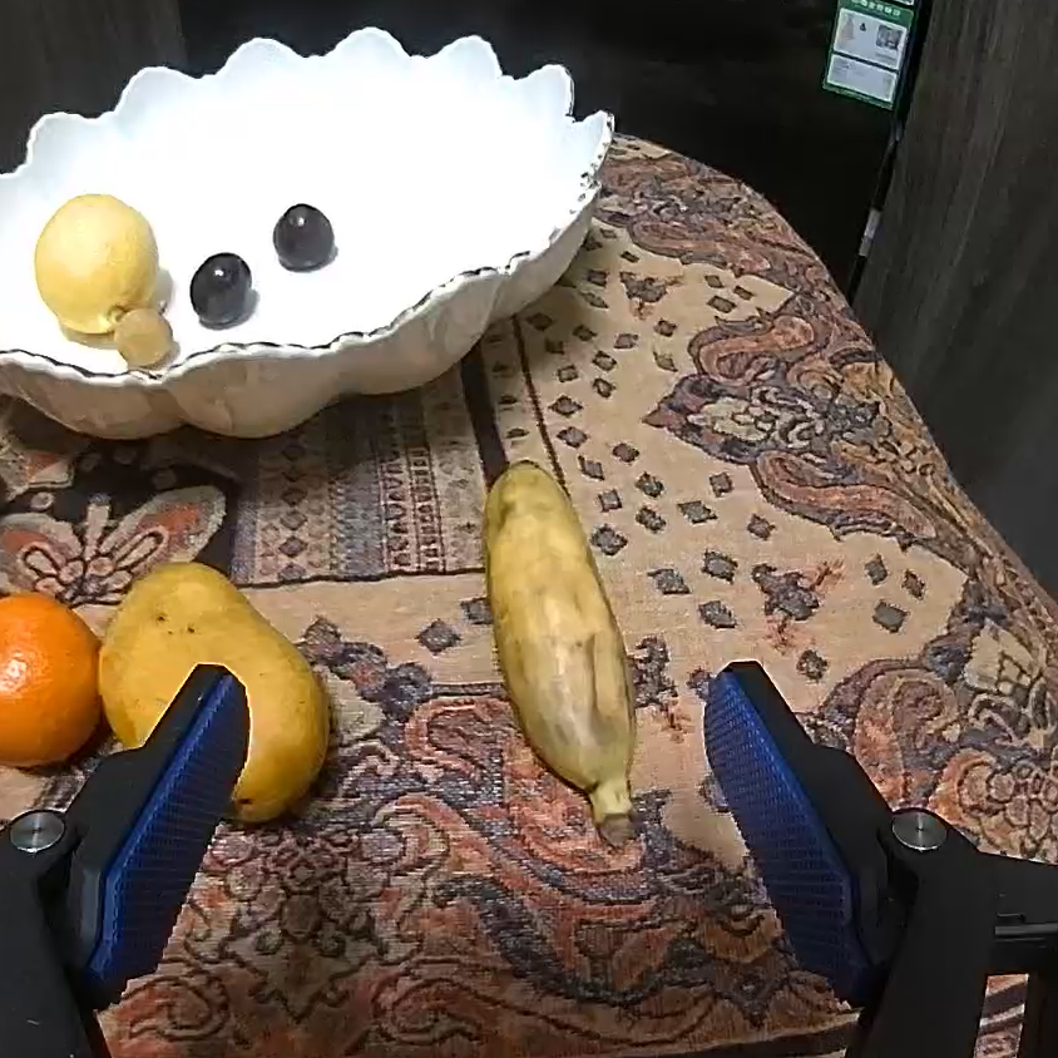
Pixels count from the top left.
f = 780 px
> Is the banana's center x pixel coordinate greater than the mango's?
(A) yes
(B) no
(A)
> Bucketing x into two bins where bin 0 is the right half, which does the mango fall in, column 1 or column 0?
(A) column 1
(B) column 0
(A)
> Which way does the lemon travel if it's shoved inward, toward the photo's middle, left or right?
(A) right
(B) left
(A)
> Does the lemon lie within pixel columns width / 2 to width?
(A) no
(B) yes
(A)
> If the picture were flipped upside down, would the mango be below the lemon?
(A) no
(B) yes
(A)
